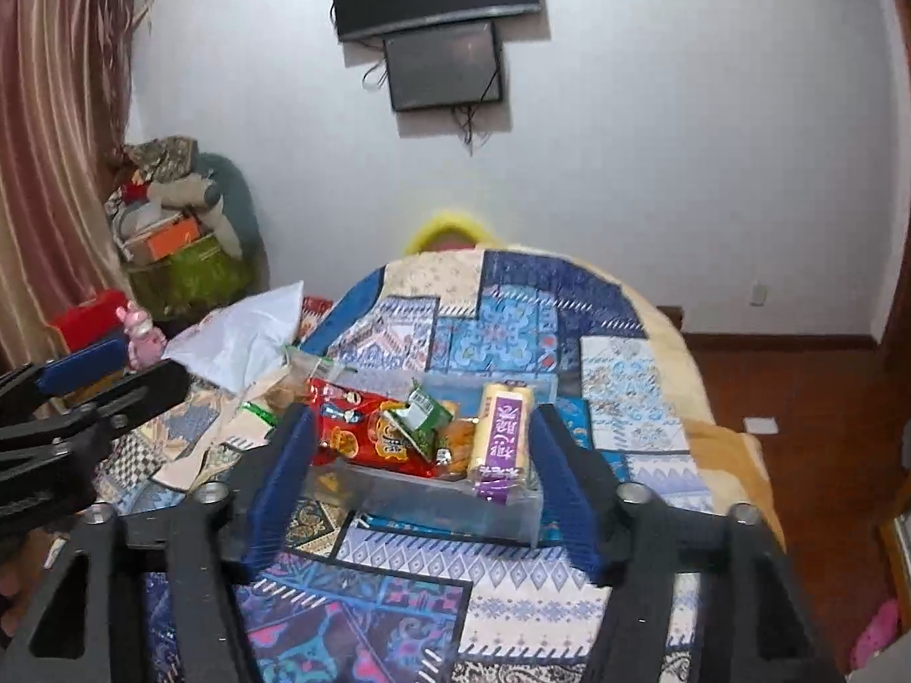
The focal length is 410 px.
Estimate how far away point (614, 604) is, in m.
0.048
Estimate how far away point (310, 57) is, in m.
1.363
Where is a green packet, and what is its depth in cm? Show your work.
Pixel: (422, 417)
Edge pixels: (405, 439), (440, 404)
Size in the image = sqrt((440 - 405)**2 + (439 - 404)**2) = 49 px
Actual size ~ 4.4 cm
Depth = focal length * actual size / size in the image = 410 * 4.4 / 49 = 36.8 cm
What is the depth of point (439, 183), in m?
1.468
